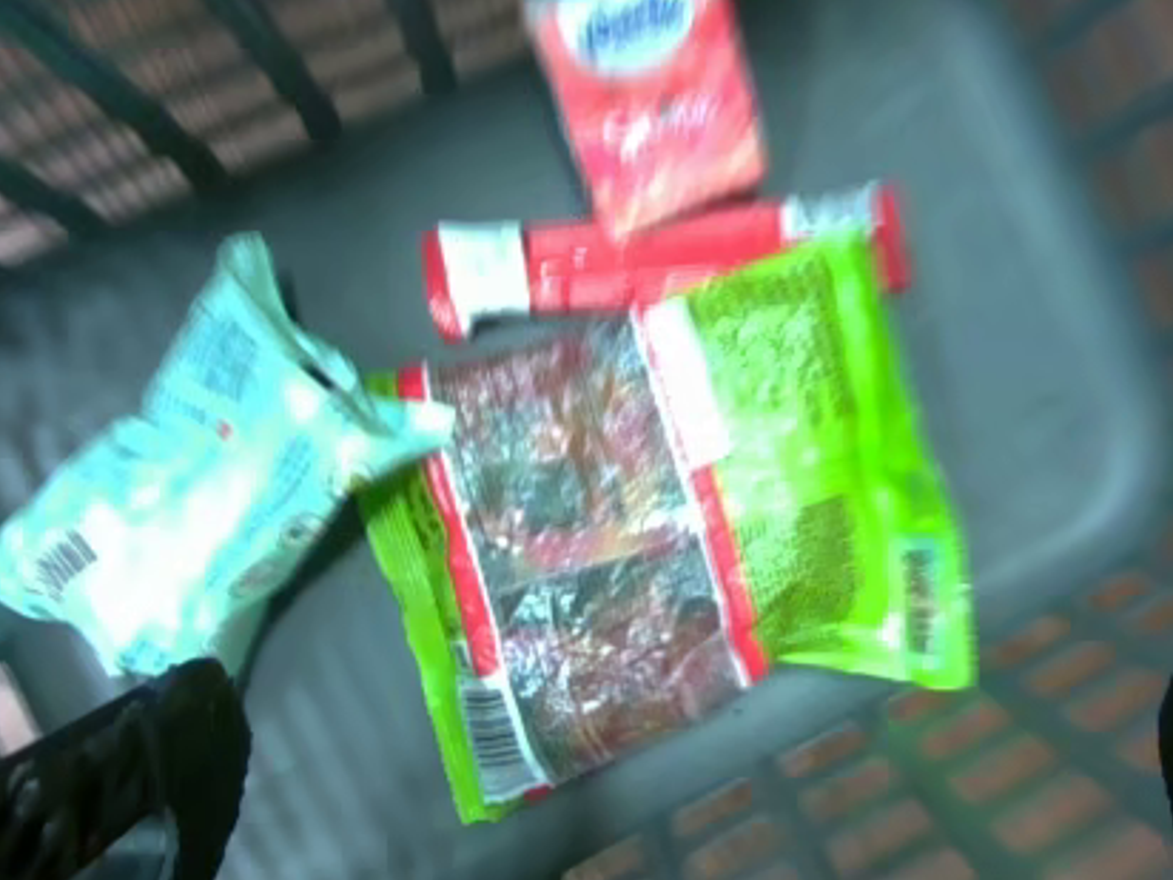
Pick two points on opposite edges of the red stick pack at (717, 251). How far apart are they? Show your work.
Real span ≈ 15.2 cm
Edges: (429, 285), (902, 230)
Span in pixels = √((902 − 429)² + (285 − 230)²) = 476 px
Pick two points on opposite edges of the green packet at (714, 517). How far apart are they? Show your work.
Real span ≈ 16.4 cm
Edges: (406, 614), (926, 452)
Span in pixels = √((926 − 406)² + (614 − 452)²) = 545 px
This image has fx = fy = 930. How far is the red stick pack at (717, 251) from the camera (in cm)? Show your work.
Depth = focal length × real span ÷ span in pixels = 930 × 15.2 ÷ 476 = 29.7 cm
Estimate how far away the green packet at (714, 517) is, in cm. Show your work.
Depth = focal length × real span ÷ span in pixels = 930 × 16.4 ÷ 545 = 28.0 cm
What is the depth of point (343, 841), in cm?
27.9
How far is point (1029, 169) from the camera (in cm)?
30.9
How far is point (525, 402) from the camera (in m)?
0.271
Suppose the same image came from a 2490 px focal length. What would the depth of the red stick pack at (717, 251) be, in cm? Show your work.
Depth = focal length × real span ÷ span in pixels = 2490 × 15.2 ÷ 476 = 79.5 cm
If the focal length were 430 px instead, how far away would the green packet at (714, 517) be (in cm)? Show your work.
Depth = focal length × real span ÷ span in pixels = 430 × 16.4 ÷ 545 = 12.9 cm
